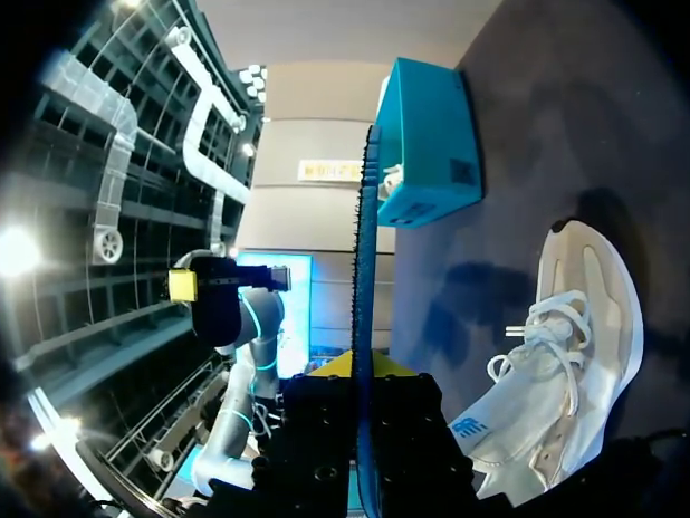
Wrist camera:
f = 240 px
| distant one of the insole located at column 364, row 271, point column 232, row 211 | Point column 232, row 211. |
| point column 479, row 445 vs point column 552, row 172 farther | Point column 552, row 172. |
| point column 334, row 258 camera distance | 195.0 centimetres. |
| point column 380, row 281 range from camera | 195.8 centimetres. |
